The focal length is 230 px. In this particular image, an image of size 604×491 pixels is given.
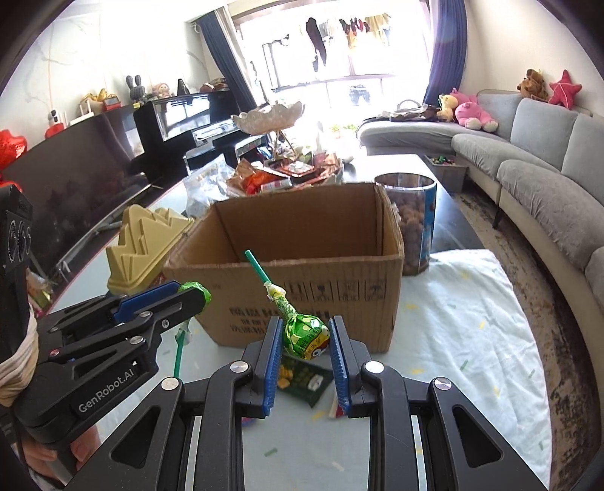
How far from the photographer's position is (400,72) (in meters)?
2.455

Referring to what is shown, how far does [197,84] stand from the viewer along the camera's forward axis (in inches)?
74.45

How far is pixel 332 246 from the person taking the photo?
0.330 meters

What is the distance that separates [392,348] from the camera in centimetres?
24.8

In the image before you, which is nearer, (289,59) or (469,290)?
(469,290)

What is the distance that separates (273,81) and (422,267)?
14.123ft

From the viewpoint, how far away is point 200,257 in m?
0.276

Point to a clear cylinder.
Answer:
(415, 227)

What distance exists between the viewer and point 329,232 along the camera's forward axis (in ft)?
1.033

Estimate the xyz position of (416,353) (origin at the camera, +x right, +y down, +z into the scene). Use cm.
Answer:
(13.1, 11.0, 23.5)

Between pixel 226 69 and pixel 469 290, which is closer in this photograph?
pixel 469 290

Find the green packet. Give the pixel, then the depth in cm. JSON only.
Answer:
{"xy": [306, 378], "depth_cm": 22.6}

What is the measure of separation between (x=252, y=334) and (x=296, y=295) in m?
0.096

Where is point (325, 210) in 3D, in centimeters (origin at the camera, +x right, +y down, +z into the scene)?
(2.7, -6.4, 29.4)

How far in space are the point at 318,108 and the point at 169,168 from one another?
9.991ft

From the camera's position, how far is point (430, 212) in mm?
279

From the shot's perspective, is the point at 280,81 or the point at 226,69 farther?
the point at 280,81

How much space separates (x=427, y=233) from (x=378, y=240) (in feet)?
0.253

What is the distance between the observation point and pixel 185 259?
24.6cm
